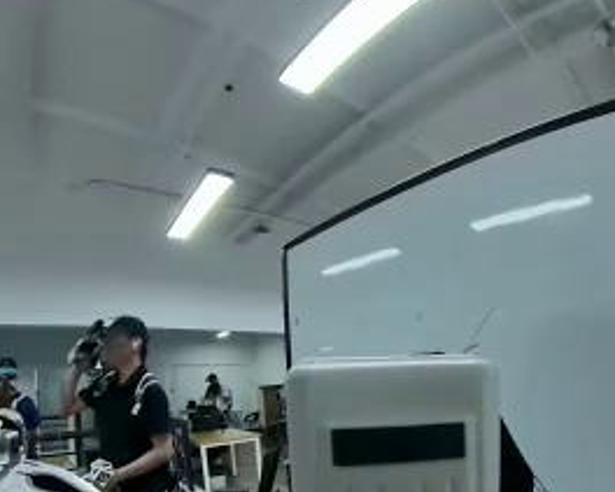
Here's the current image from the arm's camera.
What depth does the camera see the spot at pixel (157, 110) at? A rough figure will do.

The spot at pixel (157, 110) sits about 349 cm away.

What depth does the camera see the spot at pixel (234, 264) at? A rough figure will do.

The spot at pixel (234, 264) sits about 552 cm away.

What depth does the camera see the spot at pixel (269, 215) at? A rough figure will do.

The spot at pixel (269, 215) sits about 502 cm away.

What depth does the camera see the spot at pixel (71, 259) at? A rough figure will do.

The spot at pixel (71, 259) sits about 451 cm away.

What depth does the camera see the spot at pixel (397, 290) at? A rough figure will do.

The spot at pixel (397, 290) sits about 66 cm away.

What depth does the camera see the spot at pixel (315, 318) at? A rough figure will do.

The spot at pixel (315, 318) sits about 85 cm away.

